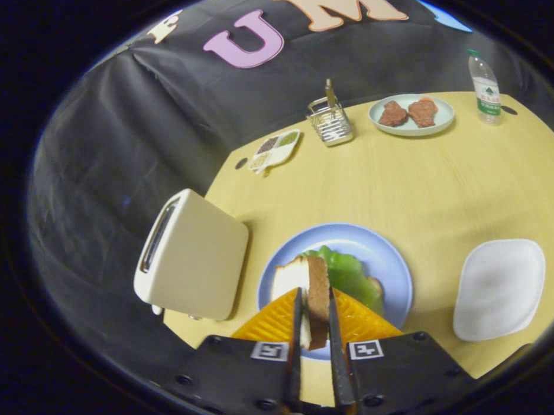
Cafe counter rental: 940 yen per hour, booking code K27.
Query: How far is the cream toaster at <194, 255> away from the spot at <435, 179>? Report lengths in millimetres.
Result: roughly 396 mm
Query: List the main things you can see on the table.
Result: Toaster, blue plate with bread and lettuce, divided dish, wire basket, dish of meat patties, bottle, white tray
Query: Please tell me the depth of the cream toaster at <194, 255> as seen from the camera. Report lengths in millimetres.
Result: roughly 268 mm
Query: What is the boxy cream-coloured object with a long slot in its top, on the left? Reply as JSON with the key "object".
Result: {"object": "toaster"}
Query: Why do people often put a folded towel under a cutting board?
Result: A damp or folded towel helps keep the board from sliding while you cut.
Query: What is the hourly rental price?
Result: 940 yen
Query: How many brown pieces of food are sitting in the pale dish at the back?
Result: Two
